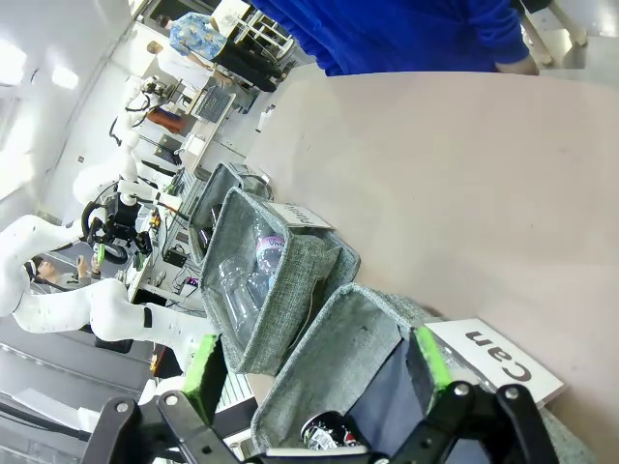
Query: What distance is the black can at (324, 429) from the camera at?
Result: Around 32.9 centimetres.
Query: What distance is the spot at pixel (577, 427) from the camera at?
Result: Around 17.9 centimetres.
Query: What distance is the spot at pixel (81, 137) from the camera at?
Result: Around 430.7 centimetres.
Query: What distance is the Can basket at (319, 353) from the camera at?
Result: Around 36.4 centimetres.
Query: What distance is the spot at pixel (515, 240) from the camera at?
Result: Around 29.4 centimetres.
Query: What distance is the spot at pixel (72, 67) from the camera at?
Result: Around 313.3 centimetres.
